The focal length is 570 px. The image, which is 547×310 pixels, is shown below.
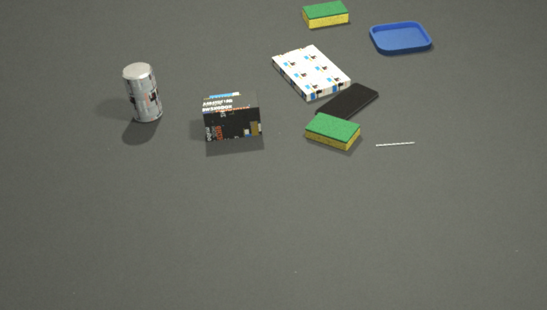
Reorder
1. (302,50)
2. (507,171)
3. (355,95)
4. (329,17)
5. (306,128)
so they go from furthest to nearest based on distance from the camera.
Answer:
1. (329,17)
2. (302,50)
3. (355,95)
4. (306,128)
5. (507,171)

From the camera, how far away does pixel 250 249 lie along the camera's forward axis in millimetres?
981

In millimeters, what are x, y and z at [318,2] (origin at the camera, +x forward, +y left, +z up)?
(1663, -131, 447)

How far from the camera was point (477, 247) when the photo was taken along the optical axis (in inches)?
37.43

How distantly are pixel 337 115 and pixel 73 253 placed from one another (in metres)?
0.60

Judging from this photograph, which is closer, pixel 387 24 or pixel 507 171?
pixel 507 171

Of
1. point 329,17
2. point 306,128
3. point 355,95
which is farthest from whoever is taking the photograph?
point 329,17

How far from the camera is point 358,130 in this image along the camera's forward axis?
3.864 ft

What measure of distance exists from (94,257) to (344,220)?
44.5 centimetres

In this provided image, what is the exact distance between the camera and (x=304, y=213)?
3.399ft

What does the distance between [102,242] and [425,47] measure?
899mm

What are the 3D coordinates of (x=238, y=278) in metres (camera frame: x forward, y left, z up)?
(0.937, 0.057, -0.203)

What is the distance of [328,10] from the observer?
155.2 cm

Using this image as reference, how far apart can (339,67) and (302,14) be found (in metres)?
0.28

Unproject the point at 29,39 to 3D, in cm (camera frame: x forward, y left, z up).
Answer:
(161.3, 69.3, 32.9)

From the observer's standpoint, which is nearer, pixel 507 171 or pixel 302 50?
pixel 507 171

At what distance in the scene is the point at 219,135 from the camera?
120.3cm

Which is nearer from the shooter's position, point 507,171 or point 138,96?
point 507,171

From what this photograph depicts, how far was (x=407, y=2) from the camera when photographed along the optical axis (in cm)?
162.5

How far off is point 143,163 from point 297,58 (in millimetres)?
471

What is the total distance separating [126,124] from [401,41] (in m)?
0.72

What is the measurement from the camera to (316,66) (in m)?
1.36

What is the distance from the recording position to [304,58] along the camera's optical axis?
4.575 ft
